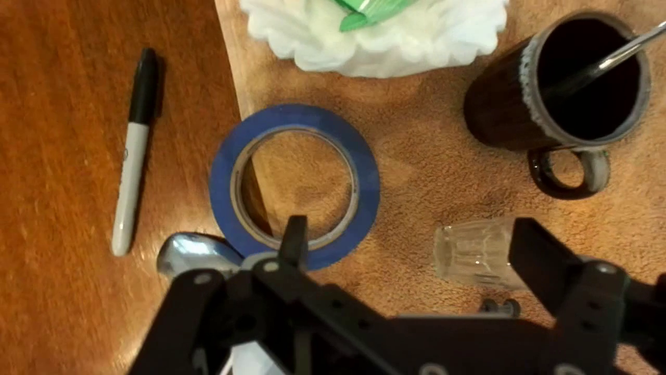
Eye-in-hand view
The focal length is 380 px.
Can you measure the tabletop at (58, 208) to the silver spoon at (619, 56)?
34.9 cm

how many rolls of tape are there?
Just one

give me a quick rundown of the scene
A wooden table is partly covered by a tan cloth, with a roll of blue tape lying across the cloth's edge and a marker on the bare wood. On the cloth are a dark mug with a metal utensil in it, a small clear glass on its side, and a white scalloped dish holding something green. Black gripper parts cover the bottom of the view.

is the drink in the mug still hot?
Can't tell the drink's temperature from a photo.

